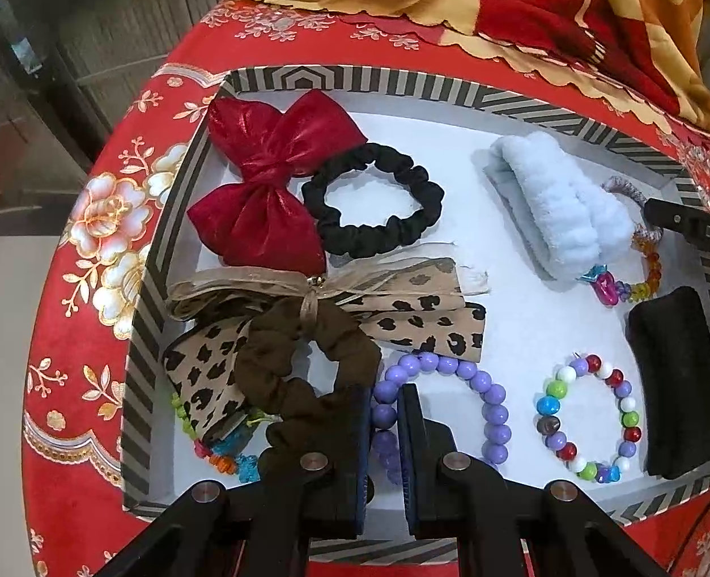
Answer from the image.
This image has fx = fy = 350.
depth to pixel (595,309)	161 millimeters
camera depth of pixel (407,432)	91 millimeters
which farther pixel (509,99) or pixel (332,383)	Pixel (509,99)
spatial distance pixel (332,383) to pixel (509,99)	185 millimeters
pixel (597,177) z distance from camera	194 millimeters
lens-to-pixel (617,267) distance	170 millimeters
